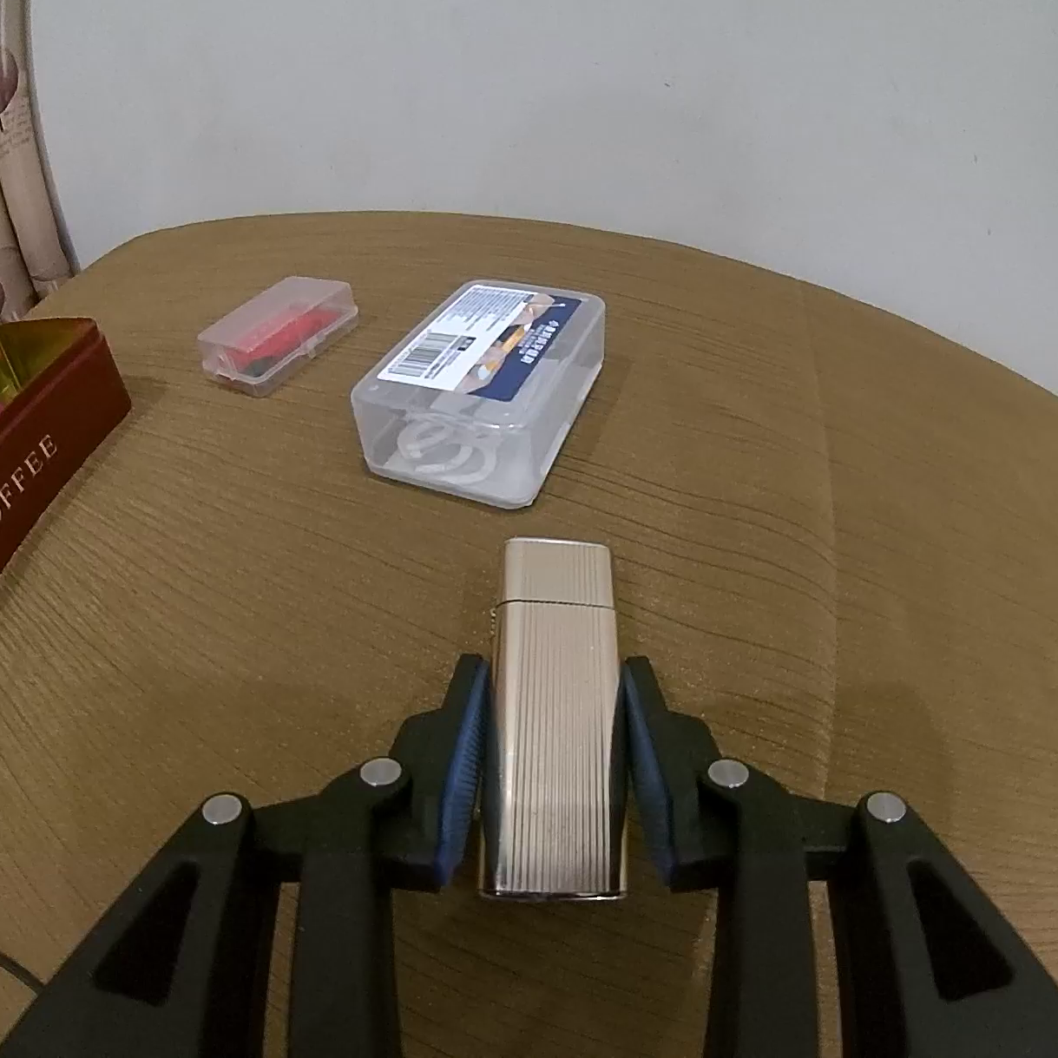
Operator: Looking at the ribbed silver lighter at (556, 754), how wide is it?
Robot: 2.5 centimeters
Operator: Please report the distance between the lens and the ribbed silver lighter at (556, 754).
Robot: 9.5 centimeters
